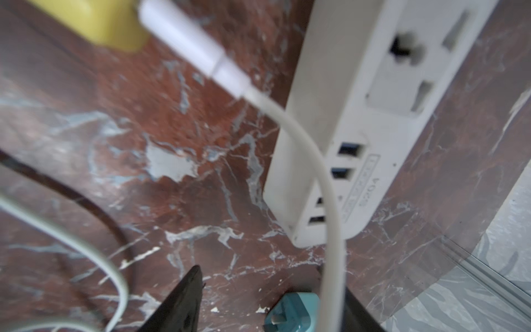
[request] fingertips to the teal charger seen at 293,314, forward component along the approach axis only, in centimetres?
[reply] around 2.6 centimetres
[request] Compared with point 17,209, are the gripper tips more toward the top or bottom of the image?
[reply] bottom
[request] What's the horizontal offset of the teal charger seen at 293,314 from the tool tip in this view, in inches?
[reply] 1.1 inches right
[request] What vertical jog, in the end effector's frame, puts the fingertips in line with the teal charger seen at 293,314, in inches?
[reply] 3.4 inches down
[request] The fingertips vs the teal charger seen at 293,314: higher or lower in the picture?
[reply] higher
